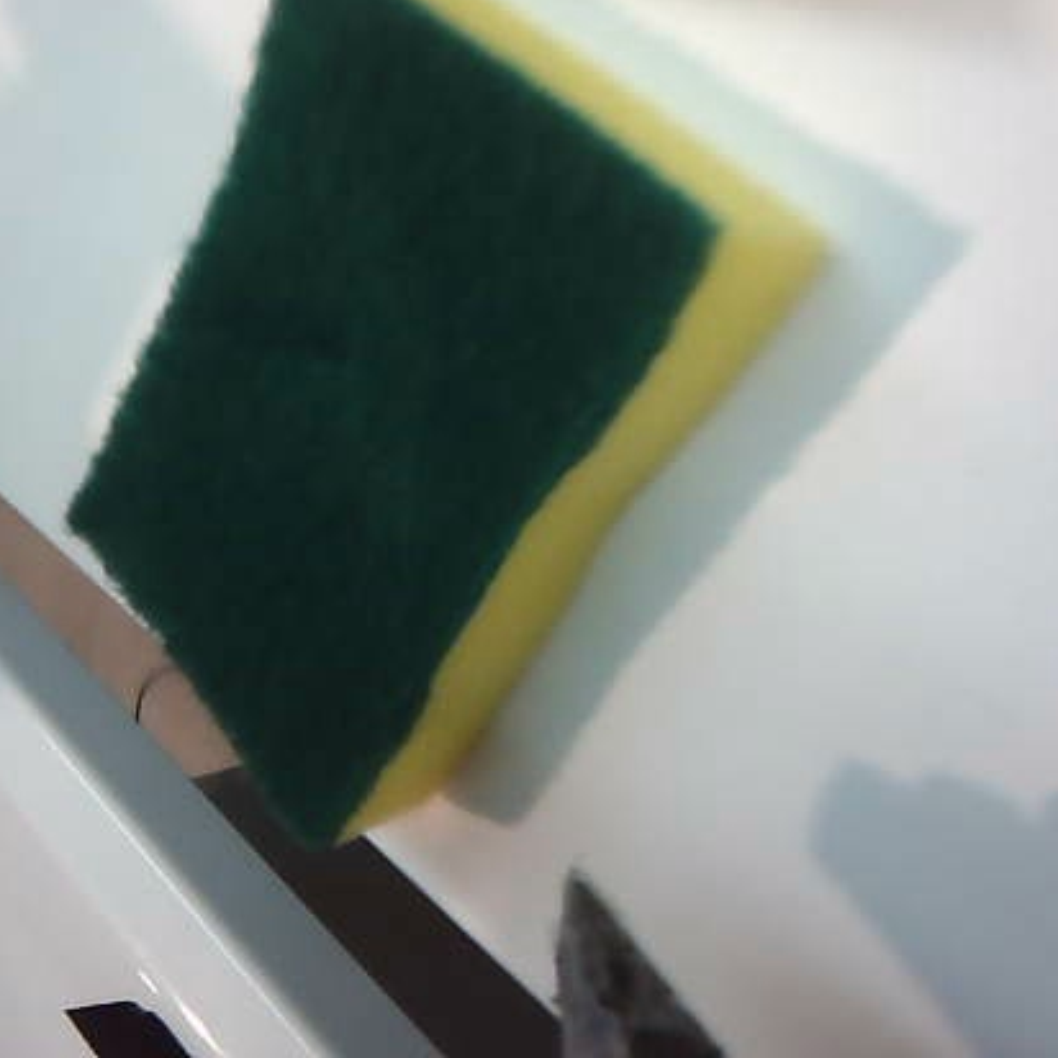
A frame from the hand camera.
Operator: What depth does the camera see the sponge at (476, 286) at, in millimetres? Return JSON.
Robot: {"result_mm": 132}
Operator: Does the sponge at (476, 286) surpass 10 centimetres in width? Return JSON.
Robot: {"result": false}
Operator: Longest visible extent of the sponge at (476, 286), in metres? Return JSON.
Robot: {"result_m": 0.100}
